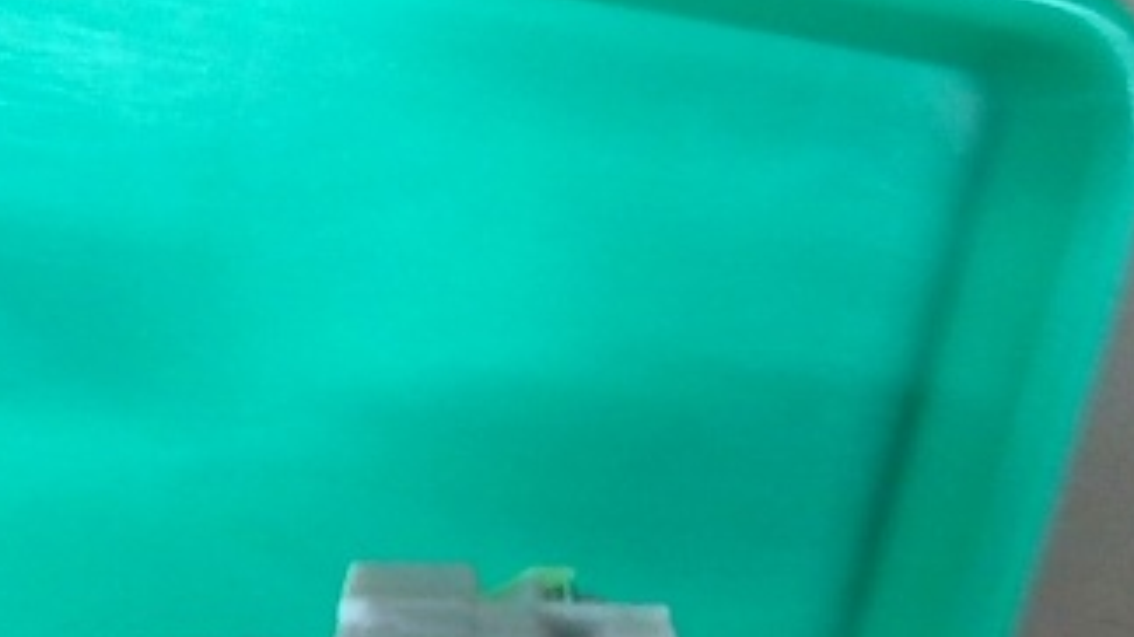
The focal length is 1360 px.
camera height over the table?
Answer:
0.263 metres
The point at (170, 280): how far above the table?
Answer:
0.000 metres
